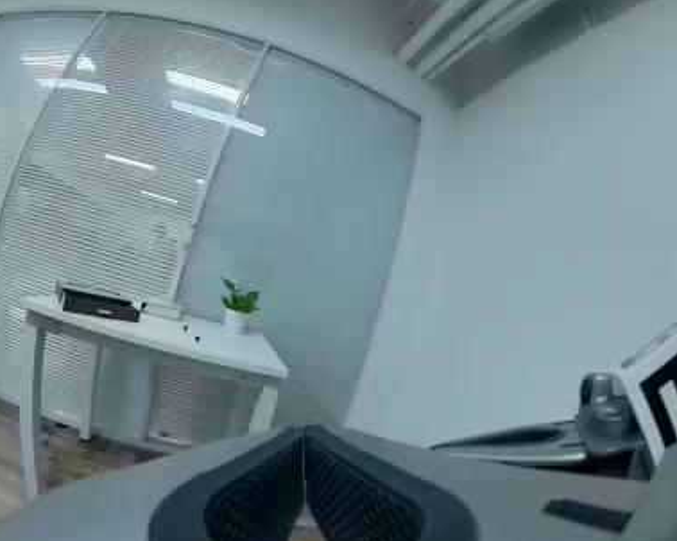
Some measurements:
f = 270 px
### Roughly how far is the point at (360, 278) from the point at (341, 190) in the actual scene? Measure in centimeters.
50.7

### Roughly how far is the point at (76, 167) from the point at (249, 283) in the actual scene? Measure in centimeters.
111.4

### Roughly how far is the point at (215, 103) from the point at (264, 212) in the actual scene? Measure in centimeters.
67.6

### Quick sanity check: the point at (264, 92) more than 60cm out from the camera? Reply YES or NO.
YES

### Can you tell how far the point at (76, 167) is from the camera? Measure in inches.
38.1

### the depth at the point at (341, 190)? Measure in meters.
1.515

